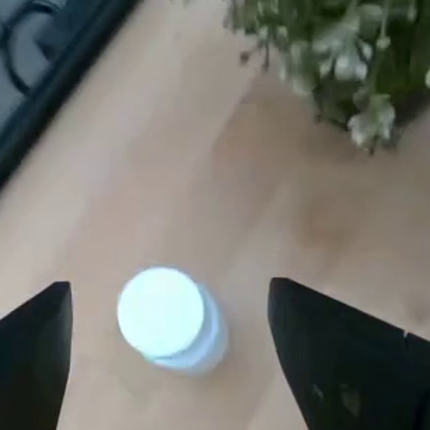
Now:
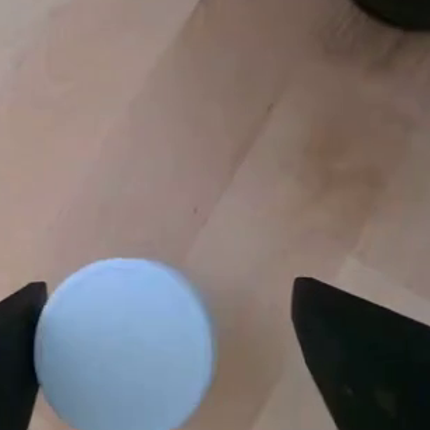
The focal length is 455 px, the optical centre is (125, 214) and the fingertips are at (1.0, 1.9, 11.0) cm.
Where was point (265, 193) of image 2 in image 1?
[268, 246]
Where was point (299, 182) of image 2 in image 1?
[291, 238]
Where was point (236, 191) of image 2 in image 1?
[249, 245]
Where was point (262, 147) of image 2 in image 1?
[267, 217]
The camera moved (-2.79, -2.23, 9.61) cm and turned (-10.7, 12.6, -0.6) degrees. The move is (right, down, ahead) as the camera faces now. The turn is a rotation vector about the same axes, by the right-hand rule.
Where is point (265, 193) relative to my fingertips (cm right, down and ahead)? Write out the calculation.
Match in image 1: (268, 246)
Lens distortion: small
With the camera's turn undone = (268, 246) rotated by (10.7, -12.6, 0.6) degrees = (164, 162)
Shift in x = 164 − 265 = -101 px
Pixels from centre = 164 − 125 = 39 px
Depth = (focal length × move right − pixels from centre × move ahead) / shift = (455 × (-2.79) − 39 × 9.61) / (-101) = (-1269.45 − 374.79) / (-101) = -1644.24 / (-101) = 16.3 cm
Right of the camera = (x − centre x) × depth / focal length = (265 − 125) × 16.3 / 455 = 5.0 cm
Down from the camera = (y − centre y) × depth / focal length = (193 − 214) × 16.3 / 455 = -0.8 cm
From the fingertips = (right, down, depth) − fingertips = (5.0, -0.8, 16.3) − (1.0, 1.9, 11.0) = (4.0, -2.7, 5.3) cm
If I closed now, would that point be between the fingertips? no
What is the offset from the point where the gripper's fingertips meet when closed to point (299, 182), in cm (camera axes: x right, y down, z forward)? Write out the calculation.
Match in image 1: (291, 238)
Lens distortion: small
With the camera's turn undone = (291, 238) rotated by (10.7, -12.6, 0.6) degrees = (185, 154)
Shift in x = 185 − 299 = -114 px
Pixels from centre = 185 − 125 = 60 px
Depth = (focal length × move right − pixels from centre × move ahead) / shift = (455 × (-2.79) − 60 × 9.61) / (-114) = (-1269.45 − 576.6) / (-114) = -1846.05 / (-114) = 16.2 cm
Right of the camera = (x − centre x) × depth / focal length = (299 − 125) × 16.2 / 455 = 6.2 cm
Down from the camera = (y − centre y) × depth / focal length = (182 − 214) × 16.2 / 455 = -1.1 cm
From the fingertips = (right, down, depth) − fingertips = (6.2, -1.1, 16.2) − (1.0, 1.9, 11.0) = (5.2, -3.0, 5.2) cm
If I closed now, would that point be between the fingertips? no
